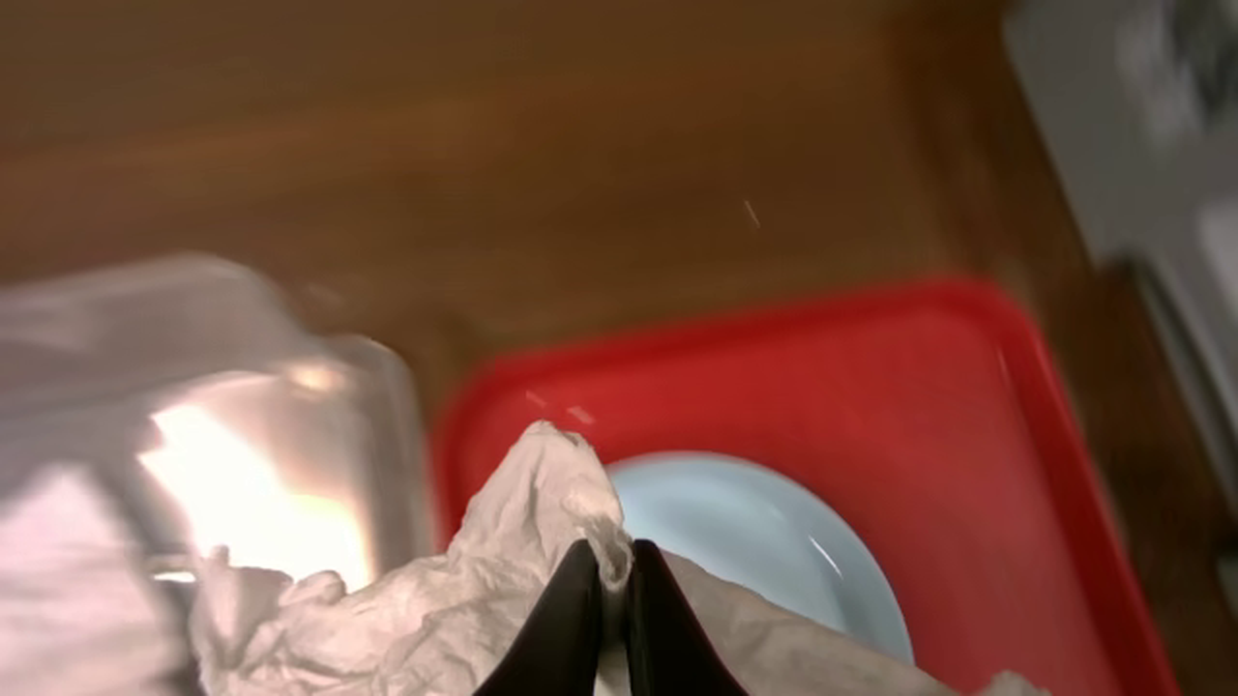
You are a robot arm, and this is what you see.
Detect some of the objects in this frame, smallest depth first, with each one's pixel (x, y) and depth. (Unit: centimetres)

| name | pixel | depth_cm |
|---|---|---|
| light blue plate | [747, 524] | 27.6 |
| gray metal object | [1146, 163] | 28.6 |
| clear plastic container | [186, 385] | 28.8 |
| red tray | [935, 420] | 29.5 |

